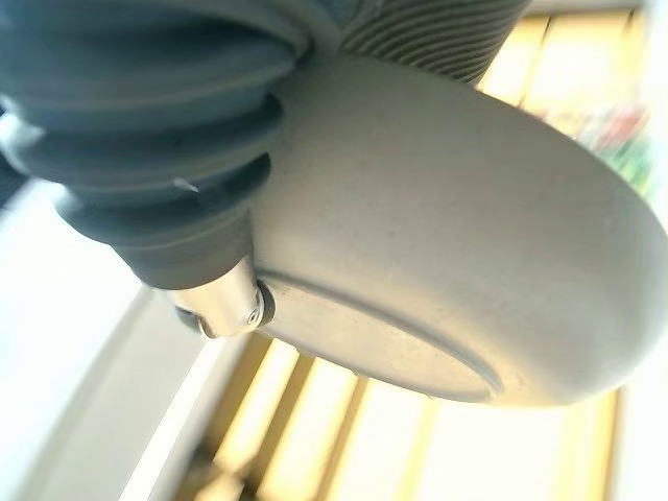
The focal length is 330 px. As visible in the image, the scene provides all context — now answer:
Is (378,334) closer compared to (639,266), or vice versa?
(639,266)

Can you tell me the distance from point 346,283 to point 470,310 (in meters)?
0.036

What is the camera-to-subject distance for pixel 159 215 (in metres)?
0.072

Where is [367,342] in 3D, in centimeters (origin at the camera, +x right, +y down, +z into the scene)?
(2.3, 3.6, 15.3)

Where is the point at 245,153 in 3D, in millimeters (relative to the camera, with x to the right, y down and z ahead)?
(-14, -22, 65)

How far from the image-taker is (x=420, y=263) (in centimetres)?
8.8

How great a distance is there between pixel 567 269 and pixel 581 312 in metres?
0.015

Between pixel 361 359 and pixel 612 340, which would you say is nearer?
pixel 612 340

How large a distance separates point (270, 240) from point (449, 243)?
50 millimetres

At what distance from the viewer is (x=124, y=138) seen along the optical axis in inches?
2.26

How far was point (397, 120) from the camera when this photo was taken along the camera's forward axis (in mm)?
78

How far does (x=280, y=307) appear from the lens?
5.76 inches

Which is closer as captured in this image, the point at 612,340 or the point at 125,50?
the point at 125,50

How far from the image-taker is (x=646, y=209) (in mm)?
85

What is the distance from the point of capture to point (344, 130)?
80mm

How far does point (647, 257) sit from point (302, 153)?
9.7 cm

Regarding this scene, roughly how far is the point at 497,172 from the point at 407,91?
0.028m

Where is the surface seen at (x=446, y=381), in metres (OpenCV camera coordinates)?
(0.065, 0.059, 0.169)

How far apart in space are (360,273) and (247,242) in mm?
34

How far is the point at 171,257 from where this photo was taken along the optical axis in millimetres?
87

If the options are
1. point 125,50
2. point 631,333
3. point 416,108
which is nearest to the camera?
point 125,50

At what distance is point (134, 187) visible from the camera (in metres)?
0.064

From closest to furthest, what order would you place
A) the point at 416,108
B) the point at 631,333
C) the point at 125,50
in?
the point at 125,50 < the point at 416,108 < the point at 631,333
